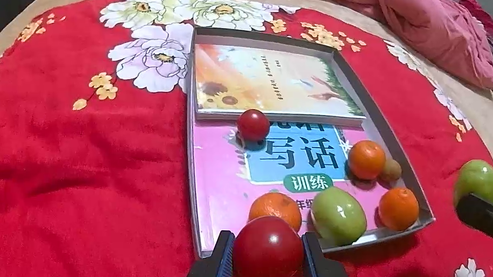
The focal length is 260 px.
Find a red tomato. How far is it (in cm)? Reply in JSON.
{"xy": [267, 254], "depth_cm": 10.0}
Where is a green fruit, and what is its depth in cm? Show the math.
Position in the image: (338, 215)
Opposite edges: (315, 229), (360, 204)
Span in the image = sqrt((360 - 315)^2 + (229 - 204)^2) = 51 px
True span: about 4.0 cm
Distance = focal length * true span / span in the image = 260 * 4.0 / 51 = 20.4 cm
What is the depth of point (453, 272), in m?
0.219
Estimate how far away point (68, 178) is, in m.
0.175
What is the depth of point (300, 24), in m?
0.429
